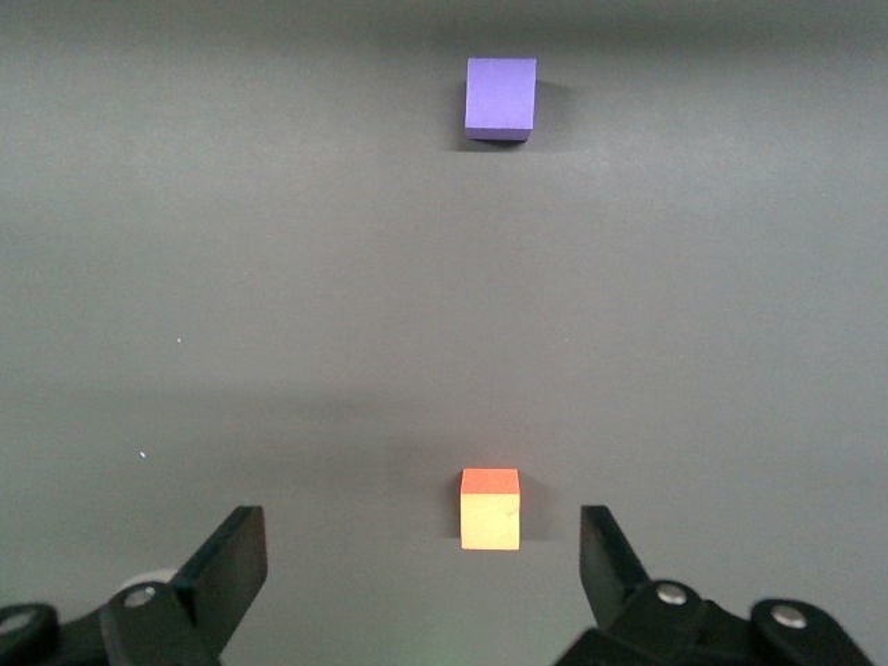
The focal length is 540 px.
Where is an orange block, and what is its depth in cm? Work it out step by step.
Position in the image: (489, 509)
Endpoints: (490, 468), (490, 550)
Size in pixels = 550 - 468 = 82 px
Real size ≈ 8.4 cm
Depth = focal length · real size / size in pixels = 540 · 8.4 / 82 = 55.3 cm
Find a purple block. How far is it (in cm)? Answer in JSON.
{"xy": [500, 97], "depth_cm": 47.7}
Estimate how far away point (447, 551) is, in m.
0.620
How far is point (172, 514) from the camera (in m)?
0.639
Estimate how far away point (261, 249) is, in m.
0.577
